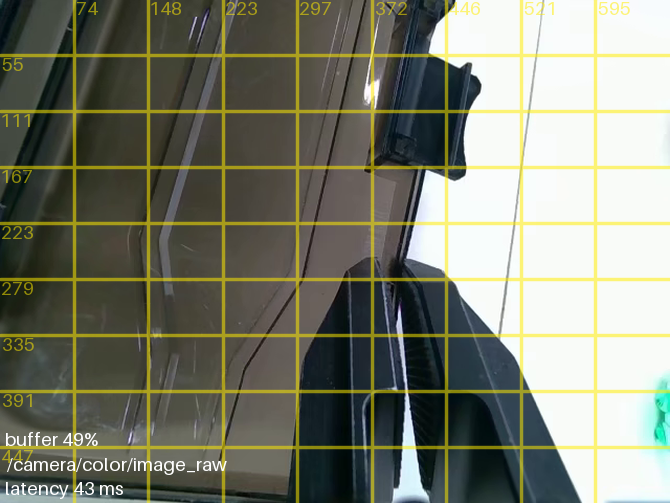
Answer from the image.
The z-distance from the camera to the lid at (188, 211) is 11.4 centimeters.
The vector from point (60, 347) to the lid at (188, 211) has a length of 4.6 centimeters.
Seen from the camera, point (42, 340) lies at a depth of 9.7 centimeters.
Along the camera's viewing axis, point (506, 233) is 21.5 centimeters out.
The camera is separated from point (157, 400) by 10.6 centimeters.
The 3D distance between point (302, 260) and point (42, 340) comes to 6.9 centimeters.
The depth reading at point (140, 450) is 10.3 centimeters.
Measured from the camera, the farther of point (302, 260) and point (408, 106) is point (302, 260).
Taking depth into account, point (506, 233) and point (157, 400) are 18.2 centimeters apart.
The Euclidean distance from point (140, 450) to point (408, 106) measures 10.6 centimeters.
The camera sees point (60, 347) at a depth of 9.9 centimeters.
